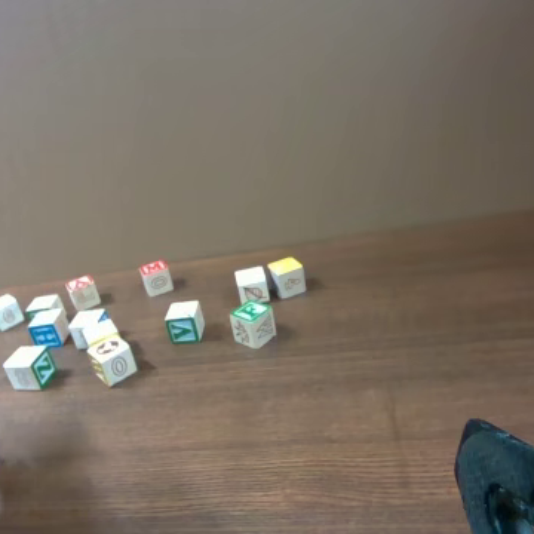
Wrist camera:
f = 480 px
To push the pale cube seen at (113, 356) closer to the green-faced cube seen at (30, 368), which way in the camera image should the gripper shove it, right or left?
left
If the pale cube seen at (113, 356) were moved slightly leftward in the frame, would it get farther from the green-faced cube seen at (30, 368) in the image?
no
